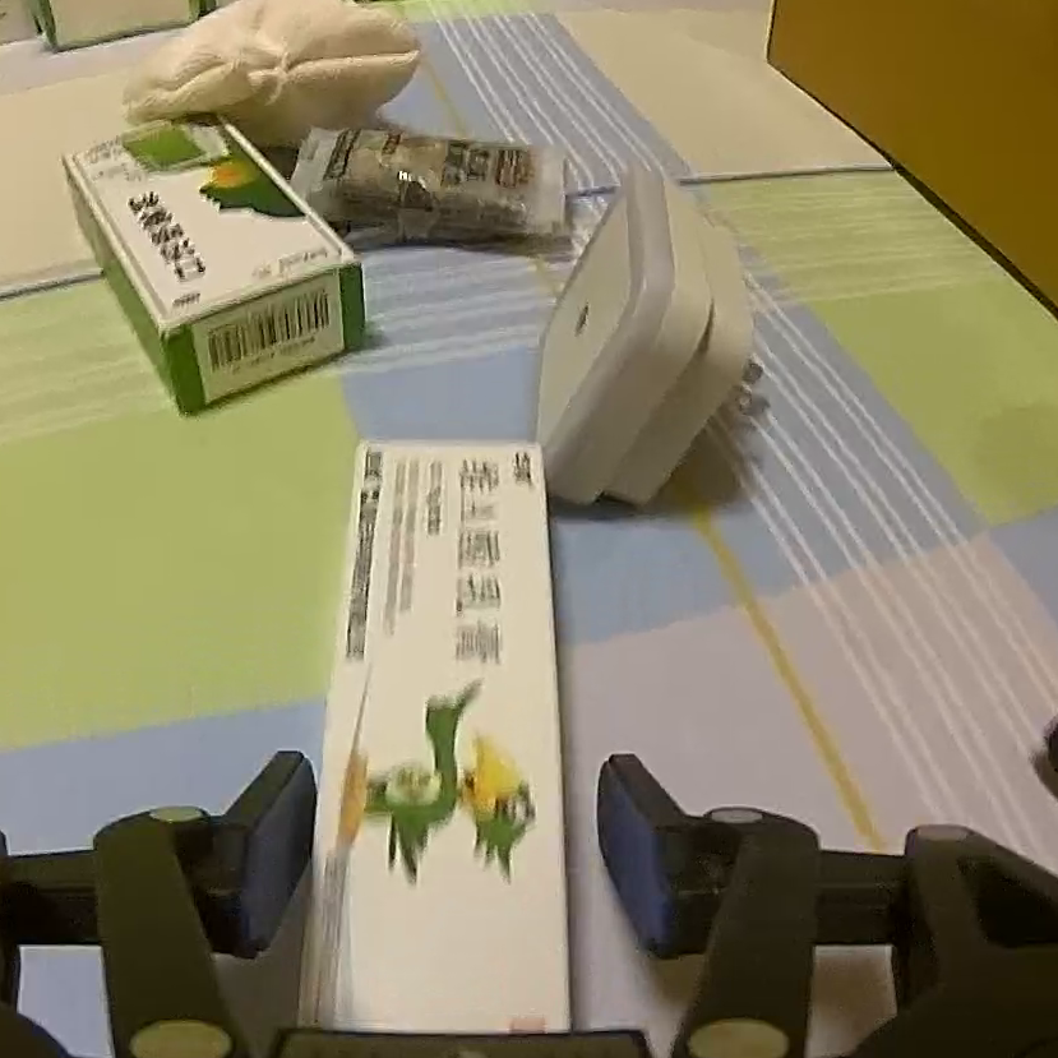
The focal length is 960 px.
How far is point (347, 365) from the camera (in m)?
0.254
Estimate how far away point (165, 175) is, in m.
0.263
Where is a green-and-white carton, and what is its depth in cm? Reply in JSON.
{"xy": [218, 255], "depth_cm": 23.7}
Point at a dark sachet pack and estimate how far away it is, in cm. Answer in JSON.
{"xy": [437, 185], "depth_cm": 27.9}
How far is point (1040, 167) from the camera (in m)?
0.263
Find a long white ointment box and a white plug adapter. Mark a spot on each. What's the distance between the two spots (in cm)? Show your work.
Long white ointment box: pixel (449, 650), depth: about 16.1 cm
White plug adapter: pixel (633, 346), depth: about 17.8 cm
Gap in the image plane: about 6.6 cm
Depth gap = 17.8 - 16.1 = 1.7 cm
Straight-line distance = sqrt(gap in the image plane^2 + depth gap^2) = sqrt(6.6^2 + 1.7^2) = 6.8 cm
